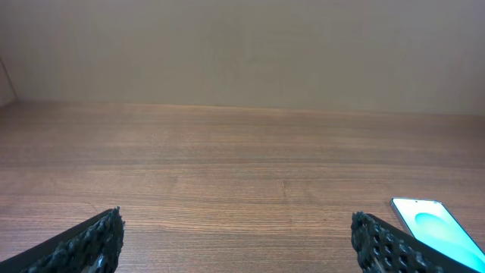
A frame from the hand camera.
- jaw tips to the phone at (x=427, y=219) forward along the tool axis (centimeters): 17.3
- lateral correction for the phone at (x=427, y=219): right
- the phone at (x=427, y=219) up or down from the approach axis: down
